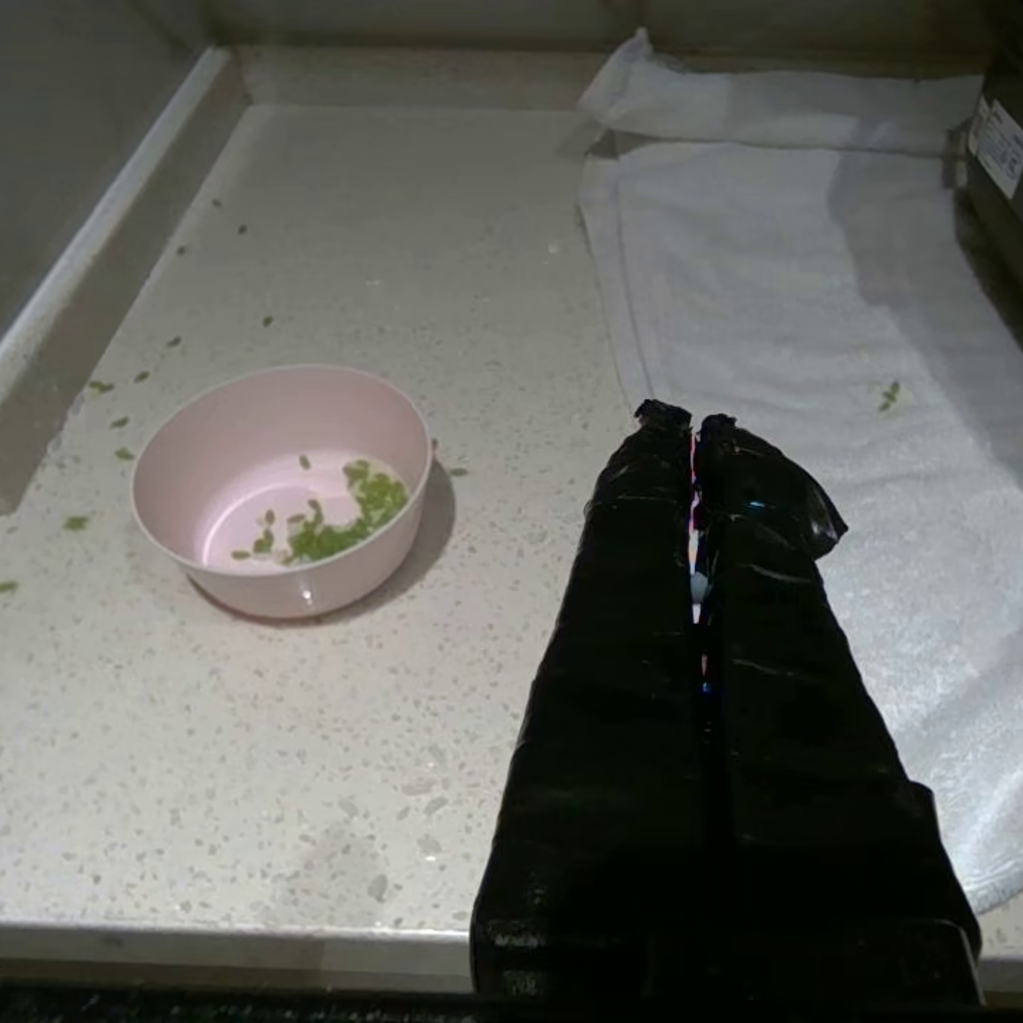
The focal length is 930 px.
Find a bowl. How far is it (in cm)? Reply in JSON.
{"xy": [249, 459], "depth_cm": 41.9}
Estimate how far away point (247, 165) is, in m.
0.616
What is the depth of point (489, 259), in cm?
55.0
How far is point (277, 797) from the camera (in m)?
0.330
